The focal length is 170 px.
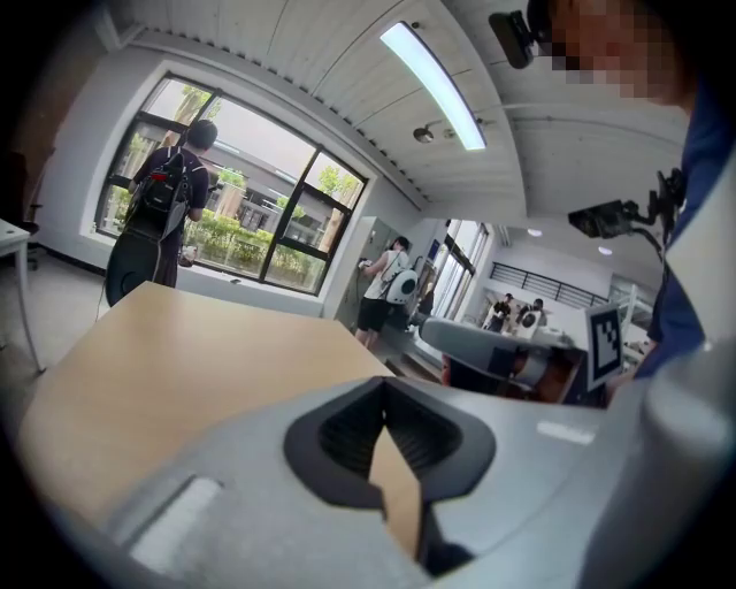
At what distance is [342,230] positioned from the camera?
2572 mm

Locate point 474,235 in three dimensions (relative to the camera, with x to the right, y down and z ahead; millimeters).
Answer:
(3478, -1958, 5332)

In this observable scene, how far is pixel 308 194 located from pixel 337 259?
101.4 centimetres

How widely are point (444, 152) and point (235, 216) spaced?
266.4cm

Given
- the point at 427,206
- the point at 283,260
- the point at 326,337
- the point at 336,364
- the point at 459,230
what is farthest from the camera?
the point at 459,230

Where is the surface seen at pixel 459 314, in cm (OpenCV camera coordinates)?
(326.5, 87.5, 616.5)

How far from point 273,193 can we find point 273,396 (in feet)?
7.875

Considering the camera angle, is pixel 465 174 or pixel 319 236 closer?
pixel 465 174

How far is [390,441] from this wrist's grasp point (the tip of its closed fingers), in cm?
40.9

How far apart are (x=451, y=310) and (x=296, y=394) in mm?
6371

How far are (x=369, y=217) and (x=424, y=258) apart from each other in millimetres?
1509

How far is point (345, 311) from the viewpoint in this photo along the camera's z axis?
231.2 centimetres

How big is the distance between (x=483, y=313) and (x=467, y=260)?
6.992 feet

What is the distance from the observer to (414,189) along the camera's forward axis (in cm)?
269.9

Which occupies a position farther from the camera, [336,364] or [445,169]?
[445,169]

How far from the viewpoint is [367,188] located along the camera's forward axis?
96.36 inches

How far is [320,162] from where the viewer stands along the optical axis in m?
2.035

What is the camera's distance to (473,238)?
5.347 m

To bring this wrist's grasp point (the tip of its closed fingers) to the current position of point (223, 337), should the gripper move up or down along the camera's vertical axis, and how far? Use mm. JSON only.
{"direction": "down", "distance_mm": 94}

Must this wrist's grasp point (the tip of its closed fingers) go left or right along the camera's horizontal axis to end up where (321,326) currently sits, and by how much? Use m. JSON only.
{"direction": "left", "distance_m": 0.287}

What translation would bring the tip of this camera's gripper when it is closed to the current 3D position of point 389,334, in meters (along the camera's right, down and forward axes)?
(0.272, 0.713, 2.938)

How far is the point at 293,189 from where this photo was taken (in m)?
1.995

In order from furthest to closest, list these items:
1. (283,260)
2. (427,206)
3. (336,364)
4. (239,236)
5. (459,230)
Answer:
1. (459,230)
2. (427,206)
3. (283,260)
4. (239,236)
5. (336,364)

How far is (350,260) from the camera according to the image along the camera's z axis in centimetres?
228.1

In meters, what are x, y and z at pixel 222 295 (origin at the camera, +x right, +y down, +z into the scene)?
(-1.775, 0.039, 1.648)

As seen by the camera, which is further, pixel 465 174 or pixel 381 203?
pixel 381 203

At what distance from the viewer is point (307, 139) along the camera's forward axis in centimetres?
178.5
